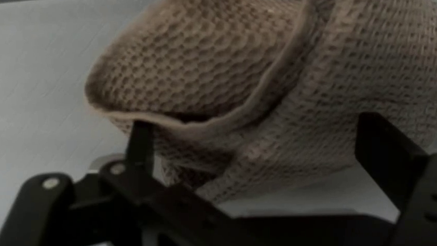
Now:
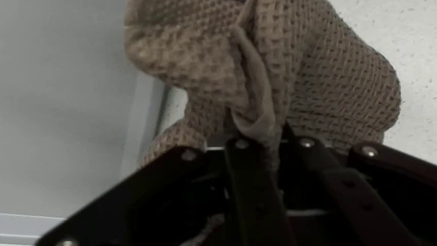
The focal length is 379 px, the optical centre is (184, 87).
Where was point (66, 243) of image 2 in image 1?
on the gripper
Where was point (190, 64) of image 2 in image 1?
moved
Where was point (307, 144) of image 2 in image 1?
on the gripper
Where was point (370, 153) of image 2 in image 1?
on the gripper
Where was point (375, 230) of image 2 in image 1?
on the gripper
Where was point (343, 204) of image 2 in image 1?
on the gripper
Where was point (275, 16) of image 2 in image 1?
moved
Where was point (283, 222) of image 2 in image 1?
on the gripper
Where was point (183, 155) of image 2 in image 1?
on the gripper
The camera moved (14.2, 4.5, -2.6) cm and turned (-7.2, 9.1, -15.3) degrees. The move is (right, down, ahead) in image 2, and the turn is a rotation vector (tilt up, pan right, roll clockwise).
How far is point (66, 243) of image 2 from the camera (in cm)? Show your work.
In image 1: it moves with the camera, so can't triangulate
Depth ≈ 8.4 cm
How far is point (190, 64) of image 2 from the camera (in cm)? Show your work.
In image 1: it moved, so can't triangulate
Depth ≈ 13.6 cm
